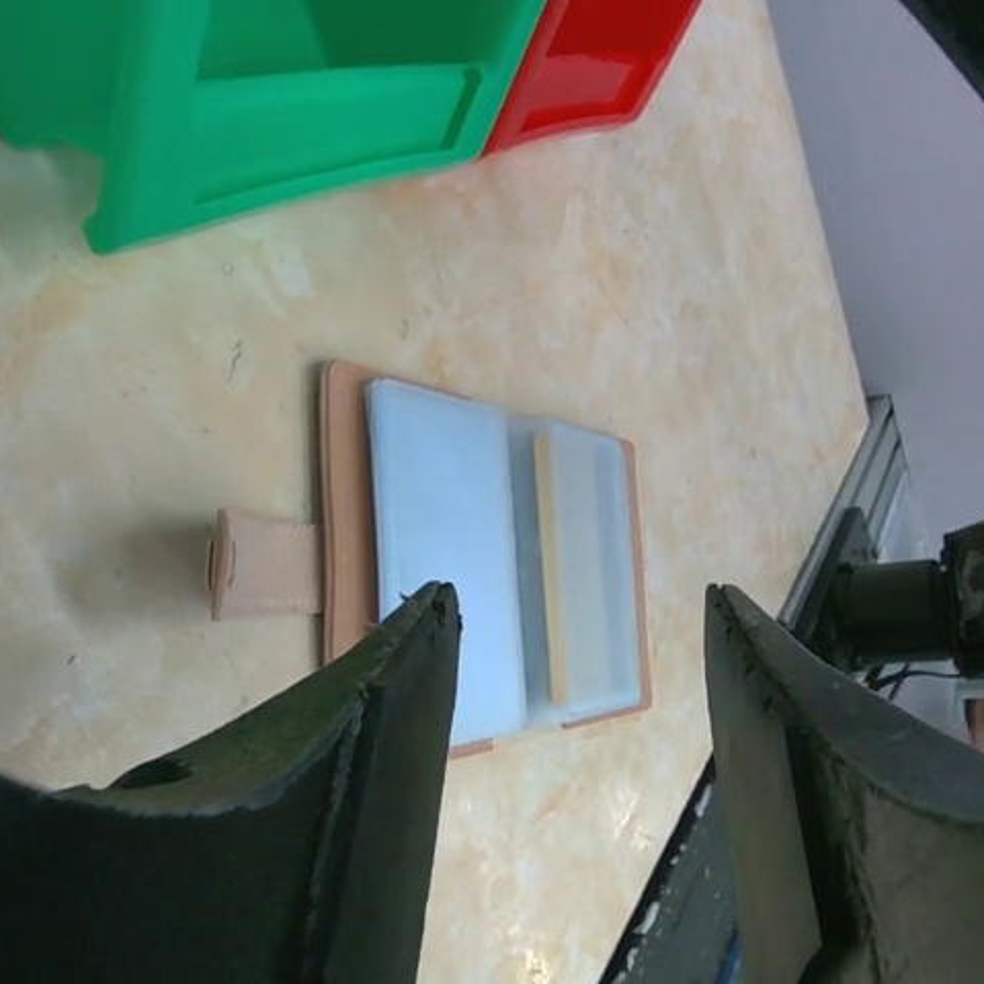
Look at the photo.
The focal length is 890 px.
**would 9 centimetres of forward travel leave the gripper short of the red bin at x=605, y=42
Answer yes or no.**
Yes

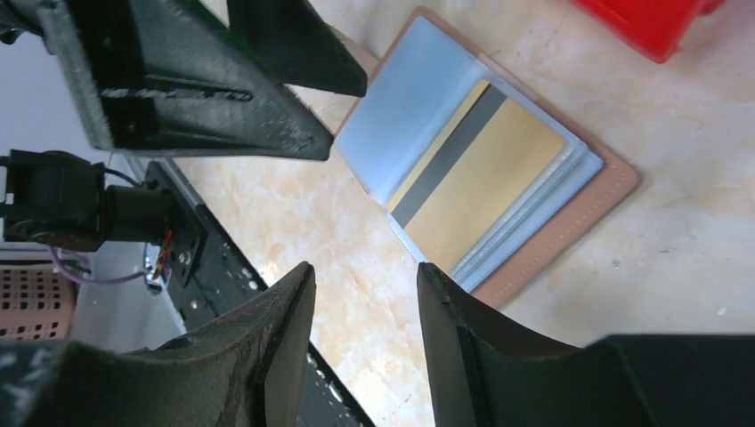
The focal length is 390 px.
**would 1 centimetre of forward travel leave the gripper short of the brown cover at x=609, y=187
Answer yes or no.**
Yes

